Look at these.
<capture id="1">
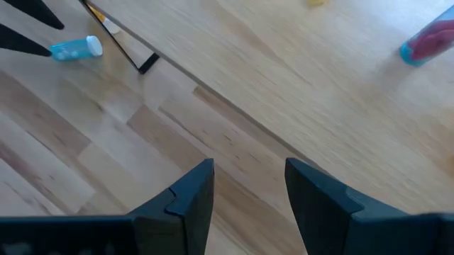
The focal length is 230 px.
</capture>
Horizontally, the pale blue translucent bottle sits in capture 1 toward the left.
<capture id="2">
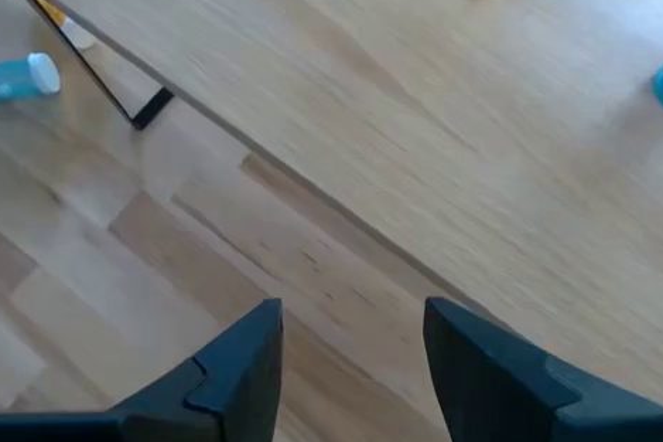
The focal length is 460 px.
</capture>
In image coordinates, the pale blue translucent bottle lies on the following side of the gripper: left.
